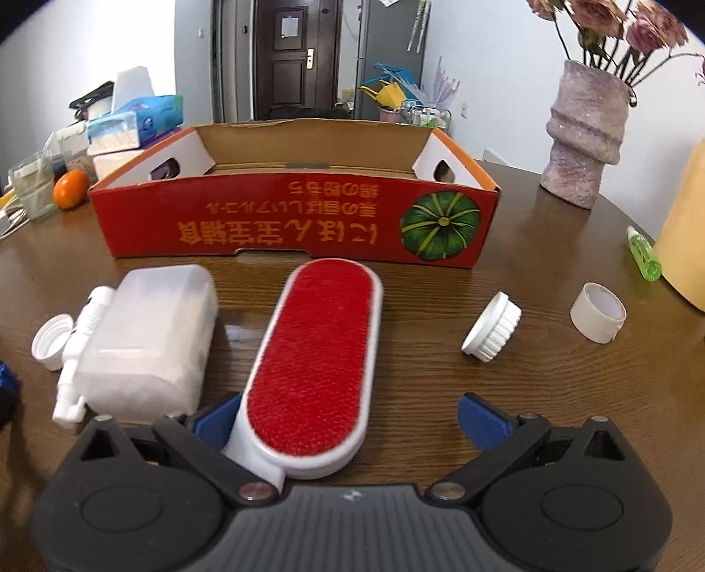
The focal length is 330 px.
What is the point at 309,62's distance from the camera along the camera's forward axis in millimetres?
3360

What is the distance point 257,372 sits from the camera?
12.7 centimetres

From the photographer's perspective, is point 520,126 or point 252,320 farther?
point 520,126

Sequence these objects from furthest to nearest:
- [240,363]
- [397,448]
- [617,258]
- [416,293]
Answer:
1. [617,258]
2. [416,293]
3. [240,363]
4. [397,448]

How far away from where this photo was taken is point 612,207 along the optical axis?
48.6 cm

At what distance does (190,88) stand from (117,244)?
115.63 inches

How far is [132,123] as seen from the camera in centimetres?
28.9

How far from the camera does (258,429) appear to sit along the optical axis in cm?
11.0

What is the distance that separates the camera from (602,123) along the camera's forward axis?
1.026 ft

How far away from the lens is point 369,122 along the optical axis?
1.194 feet

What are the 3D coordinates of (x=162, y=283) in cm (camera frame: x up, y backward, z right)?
(1.9, -15.8, -10.5)

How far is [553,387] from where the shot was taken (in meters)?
0.173

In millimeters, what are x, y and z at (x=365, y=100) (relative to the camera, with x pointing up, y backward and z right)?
(1902, -2412, 99)

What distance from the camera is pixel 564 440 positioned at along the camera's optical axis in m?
0.073

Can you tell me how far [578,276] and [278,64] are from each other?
4.727 metres

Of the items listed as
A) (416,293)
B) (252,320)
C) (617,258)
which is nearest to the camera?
(252,320)

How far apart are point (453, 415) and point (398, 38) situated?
3052 mm

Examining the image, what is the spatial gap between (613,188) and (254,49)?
4.595 metres

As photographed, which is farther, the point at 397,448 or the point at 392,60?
the point at 392,60

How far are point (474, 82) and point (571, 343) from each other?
1720 mm

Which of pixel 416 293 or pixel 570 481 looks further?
pixel 416 293

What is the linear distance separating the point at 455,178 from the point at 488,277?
0.102 meters

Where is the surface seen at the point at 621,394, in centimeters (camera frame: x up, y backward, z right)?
(-5.3, -16.8, 18.7)
